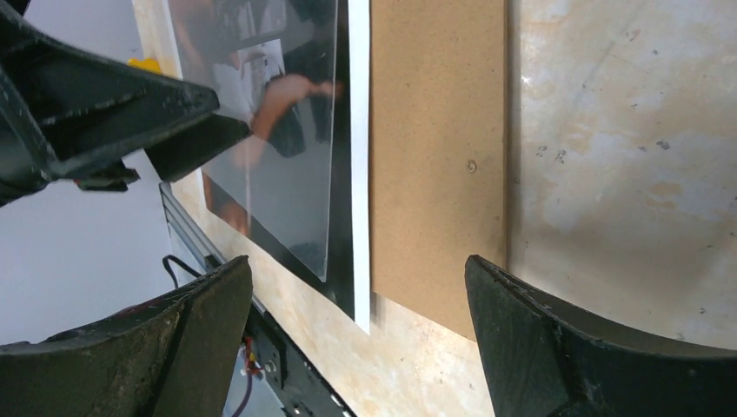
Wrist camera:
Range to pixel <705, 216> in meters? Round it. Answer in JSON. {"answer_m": 0.10}
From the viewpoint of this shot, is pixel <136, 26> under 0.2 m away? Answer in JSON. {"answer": false}
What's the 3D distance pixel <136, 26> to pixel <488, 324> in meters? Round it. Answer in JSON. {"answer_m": 0.59}
